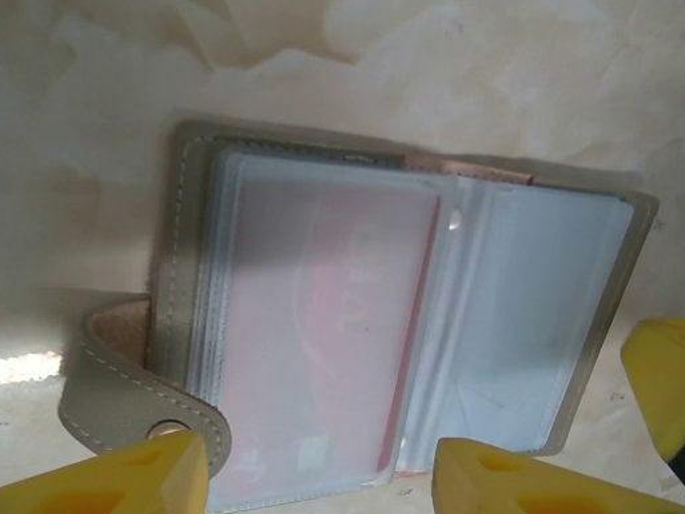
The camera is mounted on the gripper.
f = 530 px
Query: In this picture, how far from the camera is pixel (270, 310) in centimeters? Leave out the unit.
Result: 12.6
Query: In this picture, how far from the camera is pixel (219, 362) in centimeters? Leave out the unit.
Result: 12.4
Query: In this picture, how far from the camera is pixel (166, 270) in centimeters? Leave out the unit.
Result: 11.6
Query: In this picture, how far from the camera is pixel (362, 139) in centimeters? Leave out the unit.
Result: 13.2
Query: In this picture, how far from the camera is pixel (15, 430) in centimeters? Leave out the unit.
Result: 11.4
